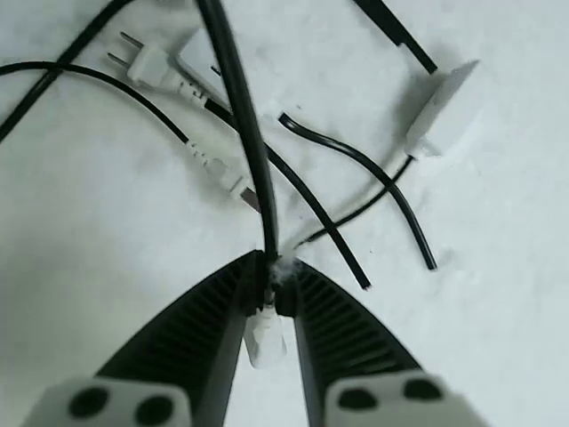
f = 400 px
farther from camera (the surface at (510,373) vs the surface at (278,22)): the surface at (510,373)
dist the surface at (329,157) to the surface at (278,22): 8 centimeters
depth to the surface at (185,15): 21 centimeters
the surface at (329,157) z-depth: 23 centimeters
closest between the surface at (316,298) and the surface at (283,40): the surface at (316,298)
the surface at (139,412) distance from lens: 7 centimeters
